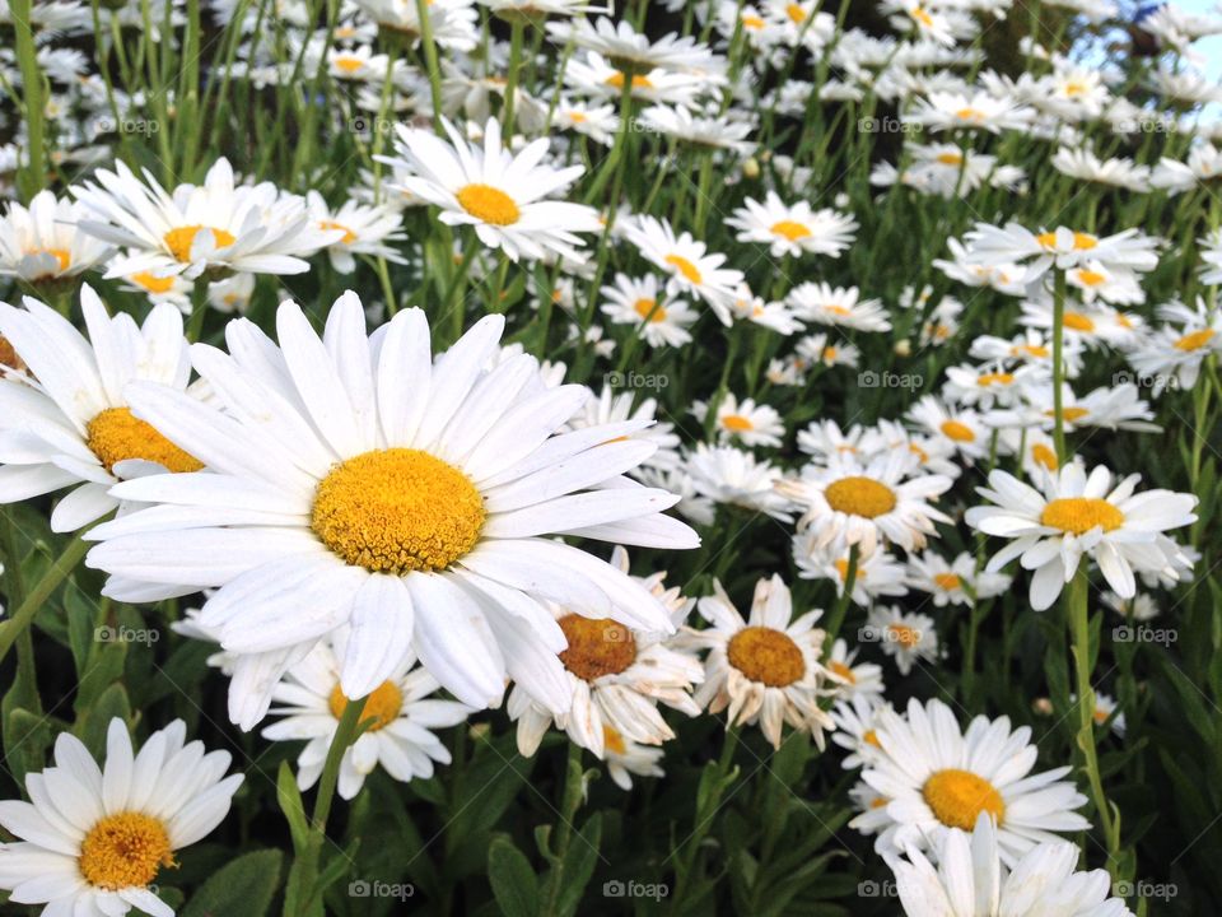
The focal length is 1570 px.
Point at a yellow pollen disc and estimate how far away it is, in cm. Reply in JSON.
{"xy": [397, 512], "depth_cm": 21.8}
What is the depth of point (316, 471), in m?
0.228
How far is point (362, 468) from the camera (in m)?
0.227
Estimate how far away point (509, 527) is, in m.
0.224
